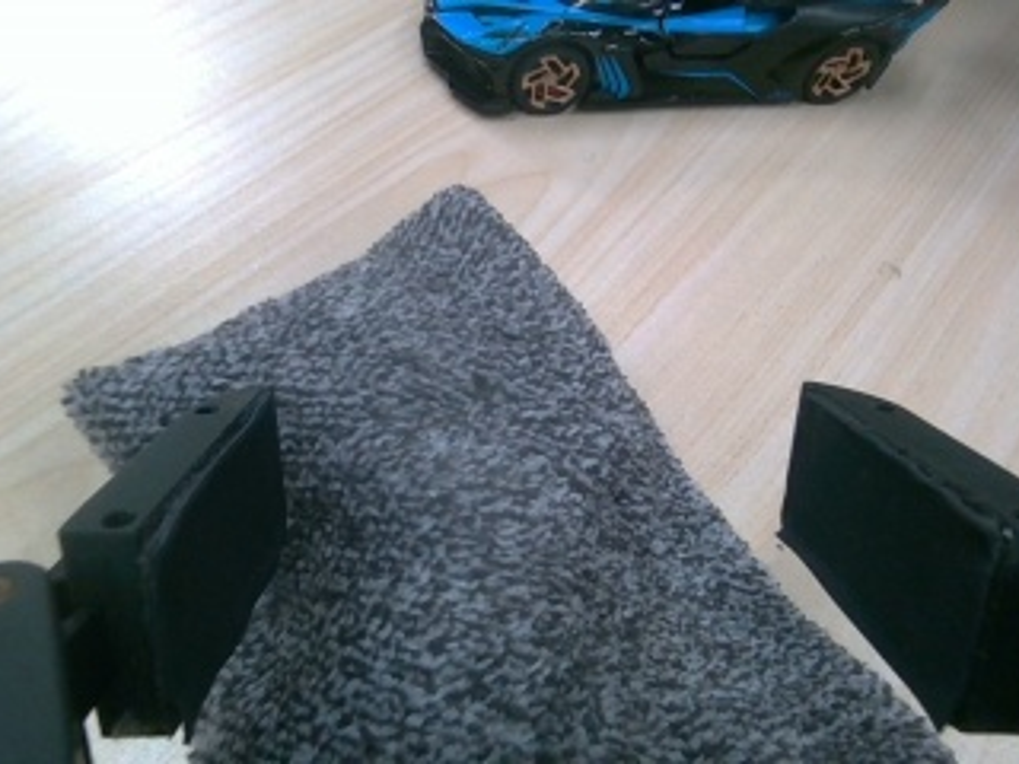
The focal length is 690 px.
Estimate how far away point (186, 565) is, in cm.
6.8
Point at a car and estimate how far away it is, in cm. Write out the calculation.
Position in the image: (539, 55)
Opposite edges: (428, 57), (890, 57)
Span in the image = 890 - 428 = 462 px
Physical span ≈ 13.6 cm
Distance from the camera = focal length × physical span / span in the image = 690 × 13.6 / 462 = 20.3 cm
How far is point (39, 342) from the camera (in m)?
0.153
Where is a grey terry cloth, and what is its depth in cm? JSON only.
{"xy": [450, 456], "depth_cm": 9.8}
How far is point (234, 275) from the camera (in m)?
0.166
